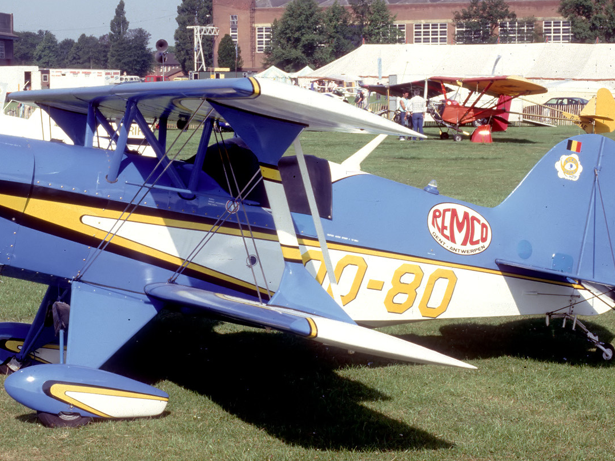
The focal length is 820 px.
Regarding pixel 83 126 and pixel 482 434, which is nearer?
pixel 482 434

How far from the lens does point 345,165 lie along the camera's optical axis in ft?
22.1

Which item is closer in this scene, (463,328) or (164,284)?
(164,284)

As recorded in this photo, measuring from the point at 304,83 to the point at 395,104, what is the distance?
18.8 metres

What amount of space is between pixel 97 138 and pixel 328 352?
272cm

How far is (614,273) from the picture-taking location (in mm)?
7060

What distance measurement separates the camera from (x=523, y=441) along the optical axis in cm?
534

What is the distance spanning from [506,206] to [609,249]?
0.92m

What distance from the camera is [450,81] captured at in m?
32.4

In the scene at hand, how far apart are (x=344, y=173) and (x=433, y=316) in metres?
1.33

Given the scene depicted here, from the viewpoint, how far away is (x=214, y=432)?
535cm

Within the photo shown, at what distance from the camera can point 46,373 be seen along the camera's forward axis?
5.17m

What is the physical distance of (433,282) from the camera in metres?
6.51

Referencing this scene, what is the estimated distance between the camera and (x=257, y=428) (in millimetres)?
5451

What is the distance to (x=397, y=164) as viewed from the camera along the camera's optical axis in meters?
22.0

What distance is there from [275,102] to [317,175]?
1.52 metres

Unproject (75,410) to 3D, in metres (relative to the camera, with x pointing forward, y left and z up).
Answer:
(5.21, 1.49, -1.16)

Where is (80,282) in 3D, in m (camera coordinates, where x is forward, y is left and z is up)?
(5.69, 1.59, -0.37)

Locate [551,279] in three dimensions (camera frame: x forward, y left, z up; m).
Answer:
(6.91, -2.00, -0.41)

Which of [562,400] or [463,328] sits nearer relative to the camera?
[562,400]

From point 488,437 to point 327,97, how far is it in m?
2.42

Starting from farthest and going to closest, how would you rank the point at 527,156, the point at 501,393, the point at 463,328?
the point at 527,156 > the point at 463,328 > the point at 501,393

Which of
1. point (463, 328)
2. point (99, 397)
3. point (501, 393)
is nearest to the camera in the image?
point (99, 397)
